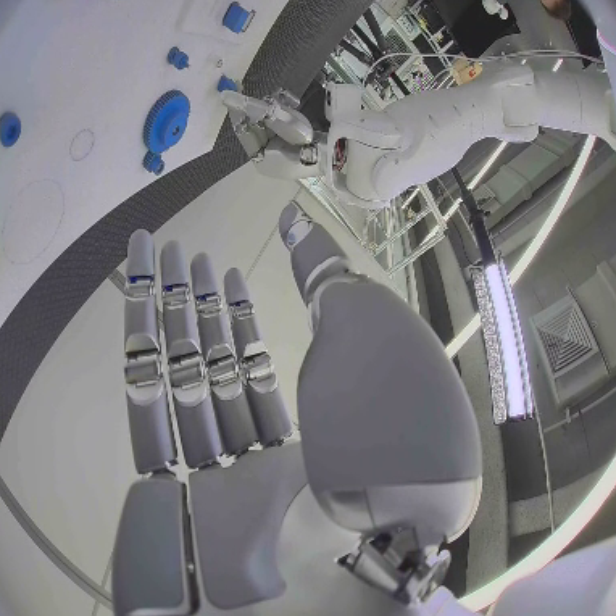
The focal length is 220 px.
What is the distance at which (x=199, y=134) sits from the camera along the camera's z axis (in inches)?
10.79

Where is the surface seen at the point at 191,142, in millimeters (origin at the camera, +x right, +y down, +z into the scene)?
(-178, -206, 270)

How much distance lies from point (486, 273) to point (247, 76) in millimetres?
699

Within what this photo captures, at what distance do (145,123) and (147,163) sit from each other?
0.045m

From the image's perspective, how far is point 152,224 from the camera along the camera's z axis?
1.060 ft

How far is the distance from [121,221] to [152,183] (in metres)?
0.062

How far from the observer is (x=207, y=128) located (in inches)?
11.10

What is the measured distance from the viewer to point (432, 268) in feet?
7.679

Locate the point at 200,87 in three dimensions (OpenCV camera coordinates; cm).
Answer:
(-13.0, -21.9, 19.7)

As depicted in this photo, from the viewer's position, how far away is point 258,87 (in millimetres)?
328

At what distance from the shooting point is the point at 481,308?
498mm

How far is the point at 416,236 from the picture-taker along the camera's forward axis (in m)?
2.615

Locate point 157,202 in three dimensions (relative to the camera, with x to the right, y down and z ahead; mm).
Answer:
(-248, -142, 293)

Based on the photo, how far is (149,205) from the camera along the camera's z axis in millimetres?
276

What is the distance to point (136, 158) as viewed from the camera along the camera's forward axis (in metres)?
0.181
